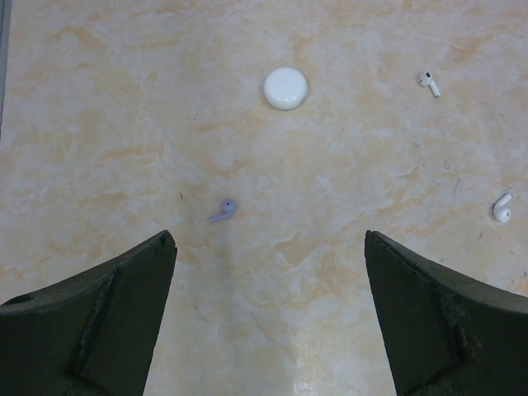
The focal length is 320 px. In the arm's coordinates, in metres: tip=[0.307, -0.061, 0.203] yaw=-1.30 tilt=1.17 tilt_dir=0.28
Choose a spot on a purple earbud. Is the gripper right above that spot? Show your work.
Purple earbud: pixel (229, 205)
Going straight down, the gripper lands at: (280, 272)
Error right in the picture ≈ -0.053 m
Error up in the picture ≈ 0.068 m
Picture right, in the arm's axes = (cos(yaw), sin(yaw)) = (cos(-1.30), sin(-1.30)) = (0.267, -0.964)
Picture up, in the arm's axes = (-sin(yaw), cos(yaw)) = (0.964, 0.267)
Move = error right × picture right + error up × picture up = -0.053 × (0.267, -0.964) + 0.068 × (0.964, 0.267) = (0.051, 0.069) m
Goal = tip + move = (0.307, -0.061) + (0.051, 0.069) = (0.358, 0.008) m
Length of the move = √(0.051² + 0.069²) = 0.086 m
Lined up (within 0.02 m)? 0.086 ≥ 0.02, so no
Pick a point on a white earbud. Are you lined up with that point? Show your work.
White earbud: pixel (503, 214)
Going straight down, the gripper lands at: (280, 272)
Error right in the picture ≈ 0.227 m
Error up in the picture ≈ 0.054 m
Picture right, in the arm's axes = (cos(yaw), sin(yaw)) = (cos(-1.30), sin(-1.30)) = (0.267, -0.964)
Picture up, in the arm's axes = (-sin(yaw), cos(yaw)) = (0.964, 0.267)
Move = error right × picture right + error up × picture up = 0.227 × (0.267, -0.964) + 0.054 × (0.964, 0.267) = (0.113, -0.204) m
Goal = tip + move = (0.307, -0.061) + (0.113, -0.204) = (0.420, -0.265) m
Length of the move = √(0.113² + (-0.204)²) = 0.233 m
Lined up (within 0.02 m)? 0.233 ≥ 0.02, so no
